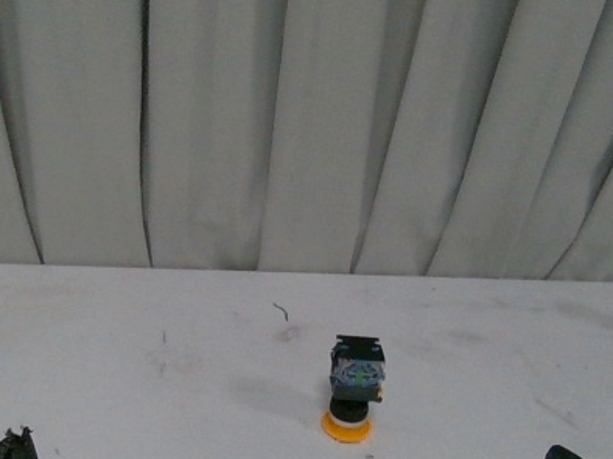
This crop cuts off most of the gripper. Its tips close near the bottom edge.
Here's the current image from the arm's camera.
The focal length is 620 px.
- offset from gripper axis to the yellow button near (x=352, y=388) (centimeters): right 8, down 20
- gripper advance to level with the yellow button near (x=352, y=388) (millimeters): 279
